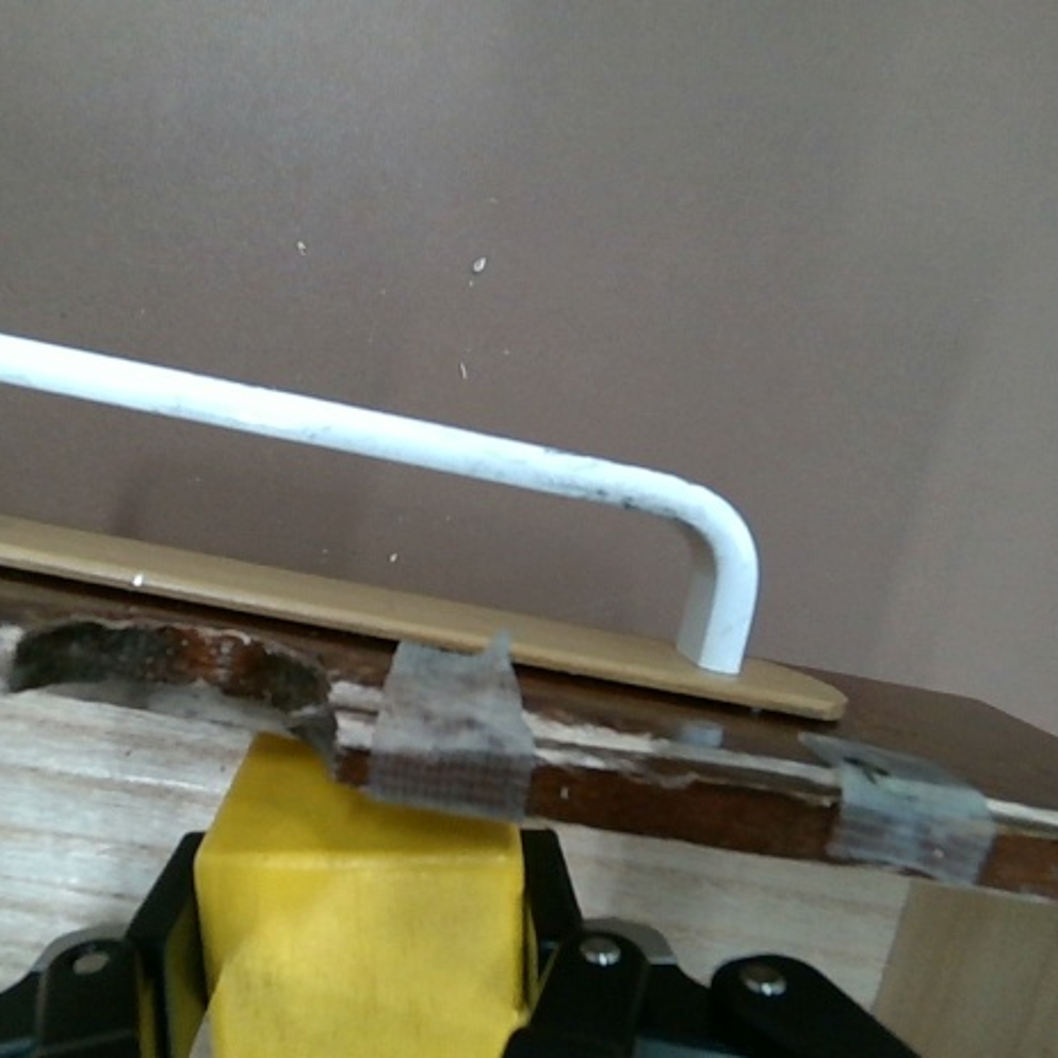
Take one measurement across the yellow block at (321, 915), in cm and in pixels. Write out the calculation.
Real size ~ 4.9 cm
Edges: (199, 915), (527, 915)
Apparent size = 527 - 199 = 328 px
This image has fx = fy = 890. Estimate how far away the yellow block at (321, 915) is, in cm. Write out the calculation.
Distance from the camera = focal length * real size / apparent size = 890 * 4.9 / 328 = 13.3 cm
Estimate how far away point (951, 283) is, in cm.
28.2
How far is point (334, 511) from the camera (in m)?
0.287
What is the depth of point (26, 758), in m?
0.174
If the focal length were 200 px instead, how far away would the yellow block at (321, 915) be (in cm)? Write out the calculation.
Distance from the camera = focal length * real size / apparent size = 200 * 4.9 / 328 = 3.0 cm
